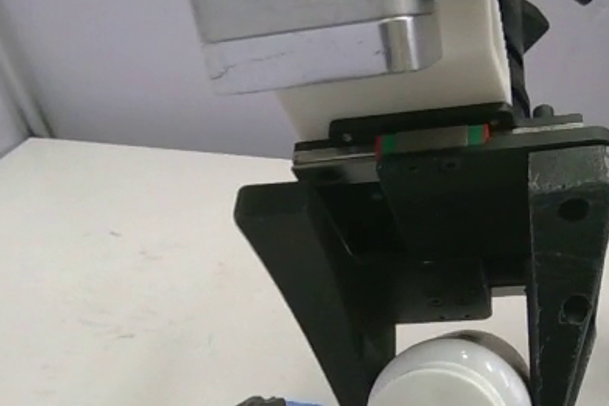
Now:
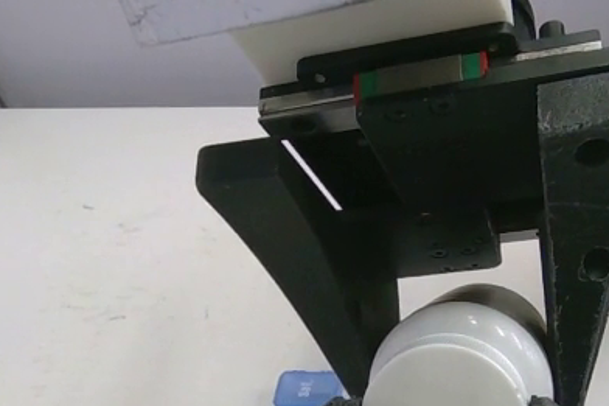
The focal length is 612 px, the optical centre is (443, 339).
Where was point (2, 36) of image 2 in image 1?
[63, 76]
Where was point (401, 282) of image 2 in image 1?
[399, 327]
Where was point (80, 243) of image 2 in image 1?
[102, 265]
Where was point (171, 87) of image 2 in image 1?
[208, 134]
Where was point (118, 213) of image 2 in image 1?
[142, 242]
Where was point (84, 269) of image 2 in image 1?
[103, 289]
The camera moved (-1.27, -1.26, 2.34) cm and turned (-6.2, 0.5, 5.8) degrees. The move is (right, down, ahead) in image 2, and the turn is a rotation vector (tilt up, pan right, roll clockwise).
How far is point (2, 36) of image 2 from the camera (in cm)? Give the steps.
Match in image 1: (63, 76)
Lens distortion: too large to triangulate
Depth ~ 62.8 cm
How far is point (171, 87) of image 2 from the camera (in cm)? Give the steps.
Match in image 1: (208, 134)
Lens distortion: small
Without the rotation = (208, 134) rotated by (6.2, -0.5, -5.8) degrees = (168, 83)
Disparity in y = 83 - 87 = -4 px, too small to triangulate
Depth ~ 65.9 cm
